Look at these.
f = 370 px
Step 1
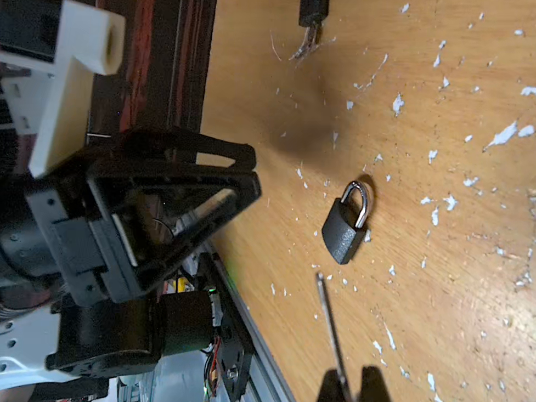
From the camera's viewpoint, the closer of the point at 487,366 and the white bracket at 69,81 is the point at 487,366.
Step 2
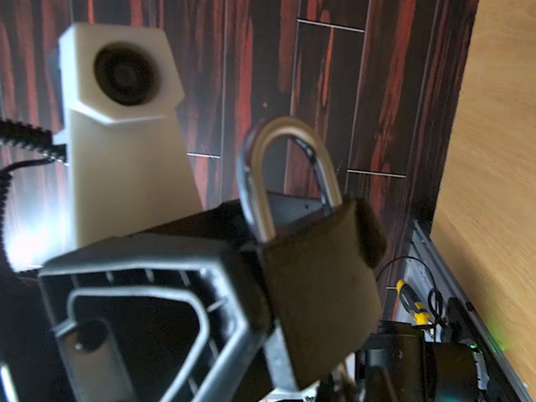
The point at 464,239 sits 47.8 cm from the camera.
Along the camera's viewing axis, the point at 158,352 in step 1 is 42.7 cm out.
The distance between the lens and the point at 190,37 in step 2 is 61.2 cm.
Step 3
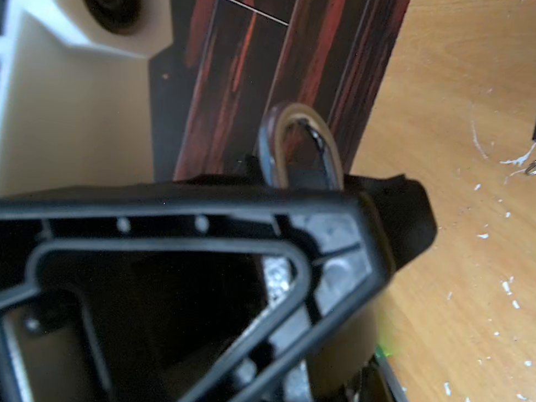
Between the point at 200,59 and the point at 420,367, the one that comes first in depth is the point at 420,367.
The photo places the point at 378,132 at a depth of 53.7 cm.
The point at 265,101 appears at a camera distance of 62.9 cm.
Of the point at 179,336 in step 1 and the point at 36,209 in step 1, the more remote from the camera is the point at 179,336 in step 1.
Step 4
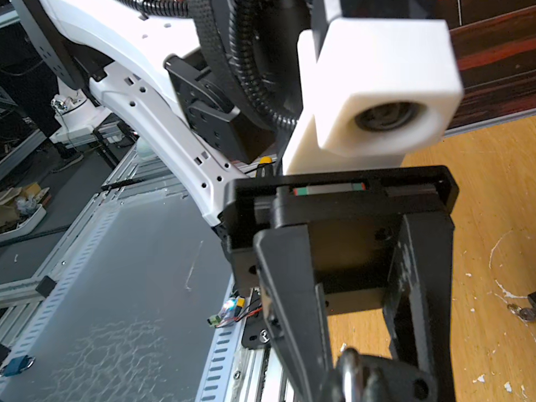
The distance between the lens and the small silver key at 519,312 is 36.6 cm.
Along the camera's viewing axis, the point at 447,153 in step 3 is 37.3 cm out.
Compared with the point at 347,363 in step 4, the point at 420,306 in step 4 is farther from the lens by 3.4 cm.
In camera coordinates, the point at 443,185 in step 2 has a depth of 55.5 cm.
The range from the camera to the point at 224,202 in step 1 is 22.4 cm.
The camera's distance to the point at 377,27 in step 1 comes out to 22.1 cm.
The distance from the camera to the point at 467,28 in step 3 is 37.3 cm.
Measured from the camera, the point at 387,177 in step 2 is 65.4 cm away.
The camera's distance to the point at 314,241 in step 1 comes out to 29.0 cm.
